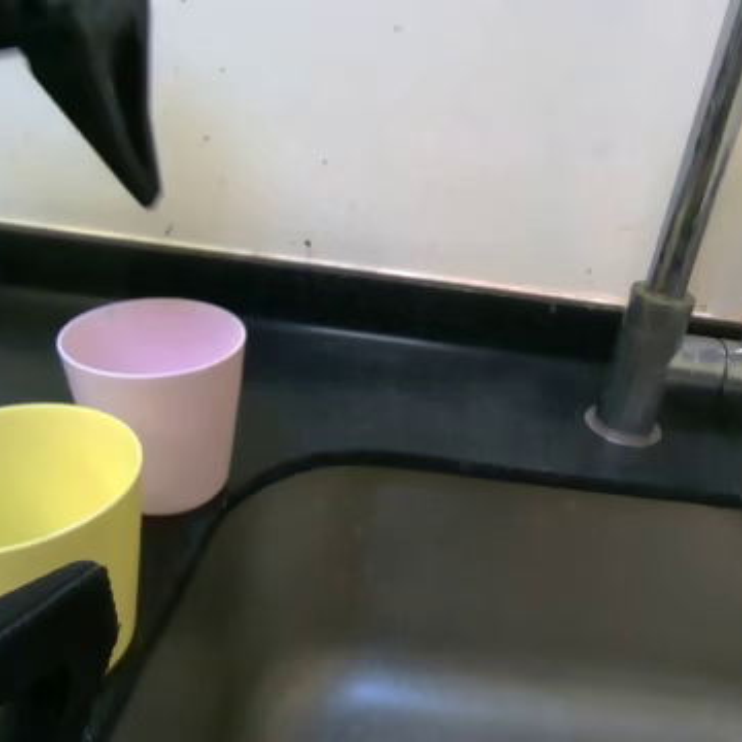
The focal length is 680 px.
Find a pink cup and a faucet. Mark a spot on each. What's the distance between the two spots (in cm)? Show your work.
Pink cup: at (147, 349), depth ≈ 30.0 cm
Faucet: at (664, 357), depth ≈ 35.3 cm
Difference in the image plane ≈ 24.8 cm
Depth difference = 35.3 − 30.0 = 5.3 cm
Straight-line distance = √(difference in the image plane² + depth difference²) = √(24.8² + 5.3²) = 25.4 cm
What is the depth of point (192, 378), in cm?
26.0
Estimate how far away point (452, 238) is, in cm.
43.6
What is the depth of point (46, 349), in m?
0.397
